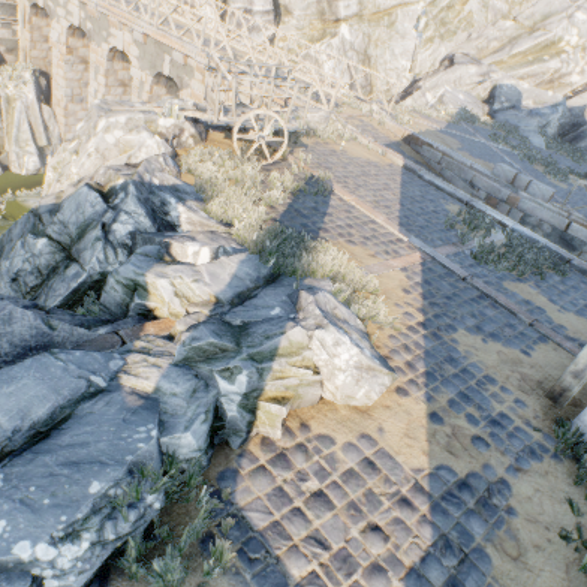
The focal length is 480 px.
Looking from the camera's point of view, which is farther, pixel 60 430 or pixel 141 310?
pixel 141 310

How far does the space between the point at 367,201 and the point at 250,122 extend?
305 cm

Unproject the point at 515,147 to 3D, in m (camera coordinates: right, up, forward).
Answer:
(10.14, 6.61, 21.64)

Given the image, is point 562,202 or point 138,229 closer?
point 138,229

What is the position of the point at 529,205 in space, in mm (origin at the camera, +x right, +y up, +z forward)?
(7545, 2774, 15092)

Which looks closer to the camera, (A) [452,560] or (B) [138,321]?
(A) [452,560]

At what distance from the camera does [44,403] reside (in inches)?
160

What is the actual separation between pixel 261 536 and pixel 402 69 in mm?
33717

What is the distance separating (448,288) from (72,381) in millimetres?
6334

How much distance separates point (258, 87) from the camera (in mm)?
17083

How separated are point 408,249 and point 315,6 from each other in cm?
2882

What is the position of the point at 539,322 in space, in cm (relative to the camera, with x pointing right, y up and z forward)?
(434, -52, 822)

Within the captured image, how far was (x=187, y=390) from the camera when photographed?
449 centimetres

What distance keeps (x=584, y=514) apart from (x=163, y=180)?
762cm

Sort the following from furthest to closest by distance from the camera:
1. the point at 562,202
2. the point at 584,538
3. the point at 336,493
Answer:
the point at 562,202 → the point at 584,538 → the point at 336,493

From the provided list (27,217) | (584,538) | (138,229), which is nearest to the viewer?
(584,538)

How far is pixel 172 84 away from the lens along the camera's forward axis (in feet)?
70.3

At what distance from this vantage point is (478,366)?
22.0 feet

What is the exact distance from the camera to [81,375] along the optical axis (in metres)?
4.46

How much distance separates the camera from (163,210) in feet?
24.6

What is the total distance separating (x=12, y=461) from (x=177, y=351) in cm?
162

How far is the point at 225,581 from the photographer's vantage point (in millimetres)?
3496

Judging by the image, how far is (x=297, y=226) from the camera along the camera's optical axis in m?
8.77
